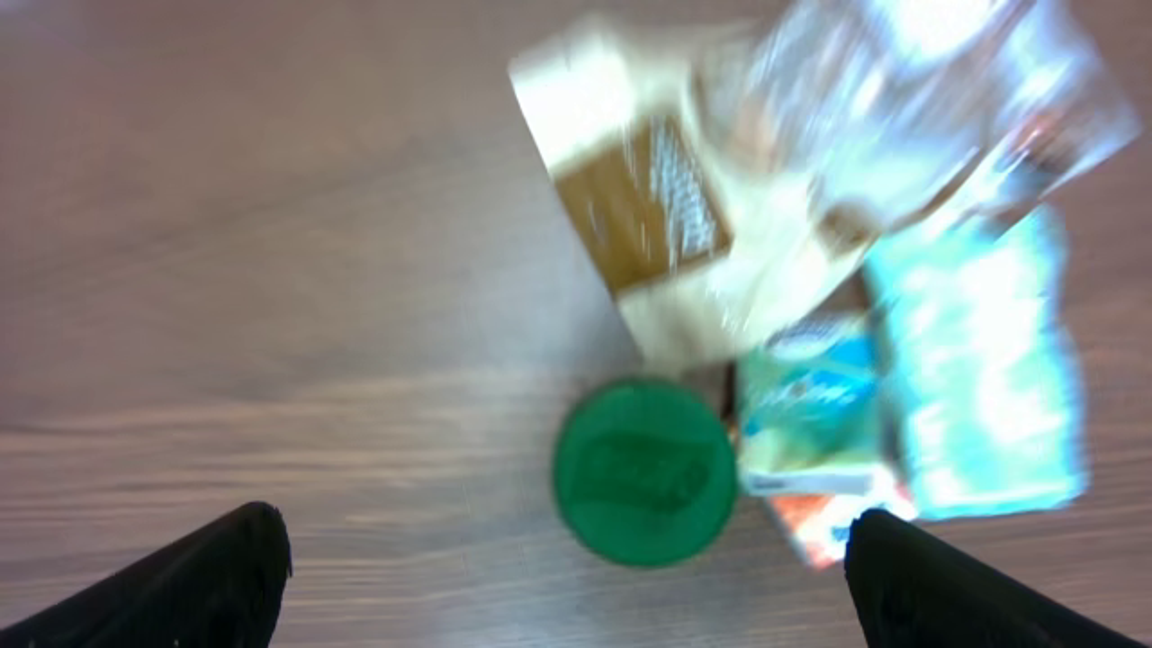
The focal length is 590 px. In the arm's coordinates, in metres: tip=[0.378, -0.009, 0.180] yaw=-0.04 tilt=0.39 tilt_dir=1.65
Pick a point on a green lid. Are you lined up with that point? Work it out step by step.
Green lid: pixel (645, 461)
Spot straight below the gripper: (587, 406)
Gap right in the image: about 0.020 m
Gap up in the image: about -0.019 m
Image right, in the arm's axes = (cos(yaw), sin(yaw)) = (cos(-0.04), sin(-0.04)) = (0.999, -0.040)
Image up, in the arm's axes = (-sin(yaw), cos(yaw)) = (0.040, 0.999)
Move = gap right * image right + gap up * image up = 0.020 * (0.999, -0.040) + (-0.019) * (0.040, 0.999) = (0.019, -0.020) m
New position = tip + move = (0.378, -0.009) + (0.019, -0.020) = (0.397, -0.029) m
Length of the move = sqrt(0.019^2 + (-0.020)^2) = 0.028 m
Lined up (within 0.02 m)? 0.028 >= 0.02, so no
